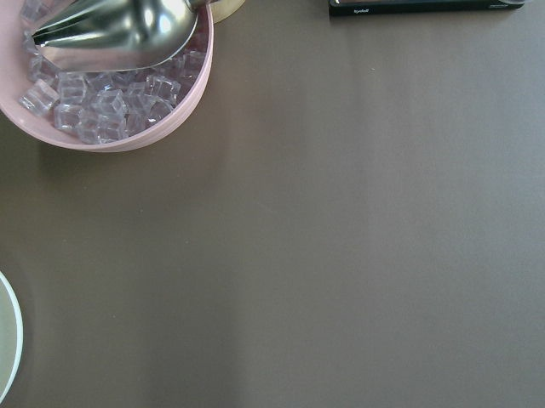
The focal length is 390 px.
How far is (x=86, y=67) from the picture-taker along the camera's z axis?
35.3 cm

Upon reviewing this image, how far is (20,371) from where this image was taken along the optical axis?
38.9 centimetres

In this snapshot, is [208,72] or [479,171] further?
[479,171]

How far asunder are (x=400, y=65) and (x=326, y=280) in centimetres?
24.4

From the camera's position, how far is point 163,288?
0.396m

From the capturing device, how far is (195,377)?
38.3 centimetres

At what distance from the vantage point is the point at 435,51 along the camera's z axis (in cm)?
42.6

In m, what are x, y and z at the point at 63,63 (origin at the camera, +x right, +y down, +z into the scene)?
(-0.191, -0.127, 0.357)

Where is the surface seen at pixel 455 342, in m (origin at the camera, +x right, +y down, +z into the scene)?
(0.176, 0.135, 0.381)

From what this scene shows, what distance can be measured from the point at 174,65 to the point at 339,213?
21.4 centimetres

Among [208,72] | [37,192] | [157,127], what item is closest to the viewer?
[157,127]

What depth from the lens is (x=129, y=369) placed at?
386 mm

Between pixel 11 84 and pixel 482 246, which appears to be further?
pixel 482 246

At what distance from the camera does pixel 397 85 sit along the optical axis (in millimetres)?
421

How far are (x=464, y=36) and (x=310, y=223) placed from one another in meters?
0.266

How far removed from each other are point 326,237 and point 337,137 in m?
0.106

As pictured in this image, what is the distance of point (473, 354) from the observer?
0.379m

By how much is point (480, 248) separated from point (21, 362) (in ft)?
1.547

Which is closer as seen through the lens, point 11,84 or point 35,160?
point 11,84

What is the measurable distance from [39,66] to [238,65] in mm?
193

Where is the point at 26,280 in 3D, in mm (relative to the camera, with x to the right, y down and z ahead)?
(-252, 80, 402)

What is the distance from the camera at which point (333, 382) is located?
378 millimetres

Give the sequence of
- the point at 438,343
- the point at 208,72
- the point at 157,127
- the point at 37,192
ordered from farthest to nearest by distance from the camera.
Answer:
1. the point at 37,192
2. the point at 438,343
3. the point at 208,72
4. the point at 157,127
